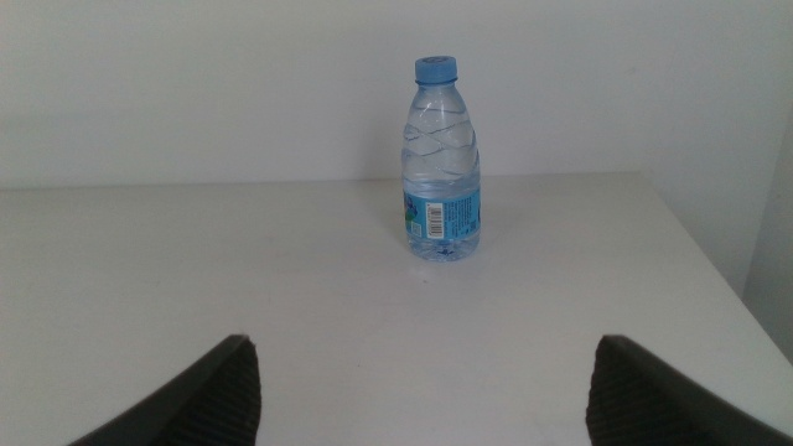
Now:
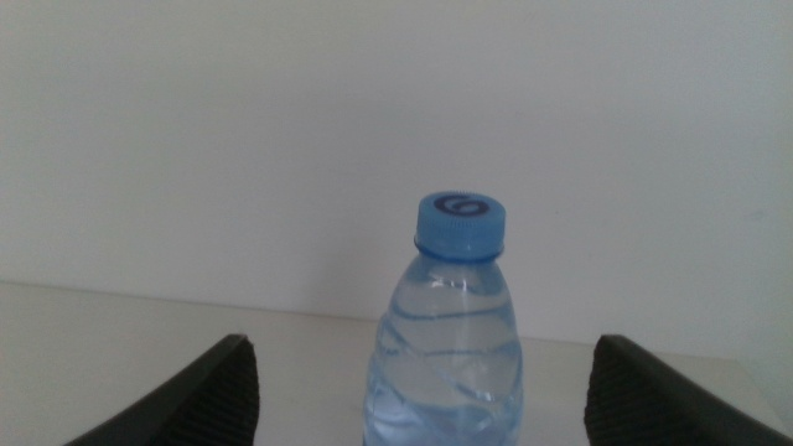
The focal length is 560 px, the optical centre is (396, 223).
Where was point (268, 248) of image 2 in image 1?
[329, 136]
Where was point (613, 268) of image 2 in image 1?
[547, 118]
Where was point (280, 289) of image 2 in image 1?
[340, 164]
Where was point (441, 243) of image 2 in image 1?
[427, 76]
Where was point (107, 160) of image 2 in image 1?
[225, 91]
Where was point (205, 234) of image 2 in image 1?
[289, 133]
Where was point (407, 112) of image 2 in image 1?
[405, 34]
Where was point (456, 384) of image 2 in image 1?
[443, 150]
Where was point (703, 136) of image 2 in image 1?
[586, 24]
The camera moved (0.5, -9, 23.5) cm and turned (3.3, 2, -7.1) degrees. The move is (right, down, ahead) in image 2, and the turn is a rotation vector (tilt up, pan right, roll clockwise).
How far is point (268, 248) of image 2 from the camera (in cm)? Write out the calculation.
Same point in image 1: (329, 136)
Lens distortion: small
With the camera's turn undone = (329, 136) rotated by (-3.3, -2, 7.1) degrees = (319, 160)
Parallax in y = 160 - 248 = -88 px
Pixels from centre = 160 - 223 = -63 px
Depth = (focal length * move down - pixels from centre * move ahead) / parallax = (560 * (-9) - (-63) * 23.5) / (-88) = (-5040 - (-1480.5)) / (-88) = -3559.5 / (-88) = 40.4 cm
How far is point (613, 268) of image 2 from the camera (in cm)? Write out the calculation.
Same point in image 1: (547, 118)
Lens distortion: small
With the camera's turn undone = (547, 118) rotated by (-3.3, -2, 7.1) degrees = (535, 170)
Parallax in y = 170 - 268 = -98 px
Pixels from centre = 170 - 223 = -53 px
Depth = (focal length * move down - pixels from centre * move ahead) / parallax = (560 * (-9) - (-53) * 23.5) / (-98) = (-5040 - (-1245.5)) / (-98) = -3794.5 / (-98) = 38.7 cm
